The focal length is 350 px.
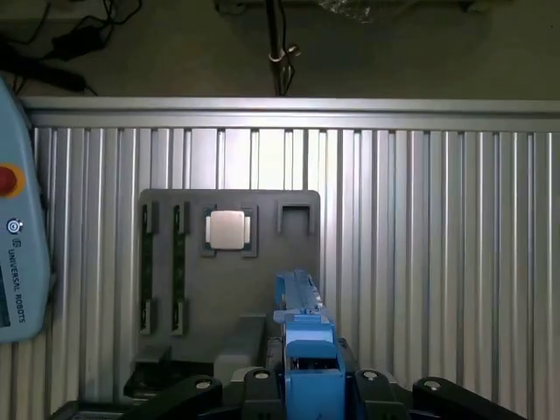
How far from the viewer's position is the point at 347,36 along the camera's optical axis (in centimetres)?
121.7

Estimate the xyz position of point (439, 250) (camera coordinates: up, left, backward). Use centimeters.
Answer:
(-4.2, -18.3, -39.2)

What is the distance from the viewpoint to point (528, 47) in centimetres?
121.3

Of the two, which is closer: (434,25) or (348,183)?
(348,183)

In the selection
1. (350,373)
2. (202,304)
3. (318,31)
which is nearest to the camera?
(350,373)

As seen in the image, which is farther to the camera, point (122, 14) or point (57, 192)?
point (122, 14)

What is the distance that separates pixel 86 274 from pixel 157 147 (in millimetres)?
172

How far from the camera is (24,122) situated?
0.368m

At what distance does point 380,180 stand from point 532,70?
122.0 cm

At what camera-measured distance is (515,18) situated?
48.15 inches

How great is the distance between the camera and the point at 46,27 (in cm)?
126.8

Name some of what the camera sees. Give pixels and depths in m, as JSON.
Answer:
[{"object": "pale pendant", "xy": [17, 254], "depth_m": 0.365}, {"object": "ribbed counter", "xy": [420, 246], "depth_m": 0.393}]

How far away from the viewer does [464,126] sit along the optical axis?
1.300ft

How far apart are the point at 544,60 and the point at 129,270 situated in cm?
150.6

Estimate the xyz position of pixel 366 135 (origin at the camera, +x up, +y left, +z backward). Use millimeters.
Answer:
(91, -101, -399)

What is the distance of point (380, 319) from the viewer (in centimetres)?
39.0

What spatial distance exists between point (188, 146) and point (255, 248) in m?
0.145

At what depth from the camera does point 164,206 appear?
0.390m
